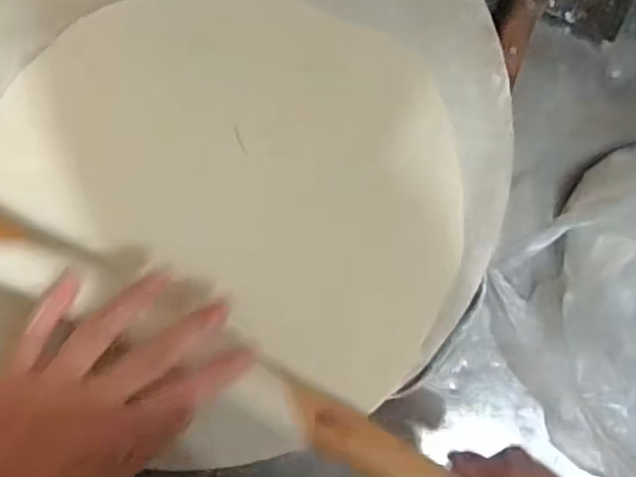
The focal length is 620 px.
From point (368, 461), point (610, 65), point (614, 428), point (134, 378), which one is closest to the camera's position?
point (134, 378)

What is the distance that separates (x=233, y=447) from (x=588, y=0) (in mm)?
439

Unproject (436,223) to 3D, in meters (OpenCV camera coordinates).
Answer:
(0.070, -0.010, 0.379)

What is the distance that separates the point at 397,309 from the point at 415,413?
0.592 ft

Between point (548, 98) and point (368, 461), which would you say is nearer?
point (368, 461)

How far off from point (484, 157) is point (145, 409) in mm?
240

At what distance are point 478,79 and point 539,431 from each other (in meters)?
0.316

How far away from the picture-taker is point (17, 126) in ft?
1.043

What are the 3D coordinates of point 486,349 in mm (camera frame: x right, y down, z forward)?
(137, 89, 535)

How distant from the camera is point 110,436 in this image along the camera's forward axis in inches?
12.02

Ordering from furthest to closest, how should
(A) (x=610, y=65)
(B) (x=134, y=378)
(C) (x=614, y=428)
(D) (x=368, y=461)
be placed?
(A) (x=610, y=65), (C) (x=614, y=428), (D) (x=368, y=461), (B) (x=134, y=378)

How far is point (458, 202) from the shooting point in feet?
1.243

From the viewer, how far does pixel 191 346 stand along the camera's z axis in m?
0.324

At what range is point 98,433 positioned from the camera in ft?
0.992

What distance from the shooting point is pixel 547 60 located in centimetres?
52.8

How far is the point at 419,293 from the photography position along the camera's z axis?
14.95 inches

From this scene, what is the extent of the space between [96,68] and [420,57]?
7.45 inches

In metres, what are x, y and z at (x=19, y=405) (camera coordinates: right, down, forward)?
(-0.140, 0.077, 0.288)

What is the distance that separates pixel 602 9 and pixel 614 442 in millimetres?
336

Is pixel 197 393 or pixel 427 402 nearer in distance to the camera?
pixel 197 393

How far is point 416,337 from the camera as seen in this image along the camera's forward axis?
38.1cm

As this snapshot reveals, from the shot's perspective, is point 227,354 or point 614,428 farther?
point 614,428

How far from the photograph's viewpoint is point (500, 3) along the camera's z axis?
1.648ft
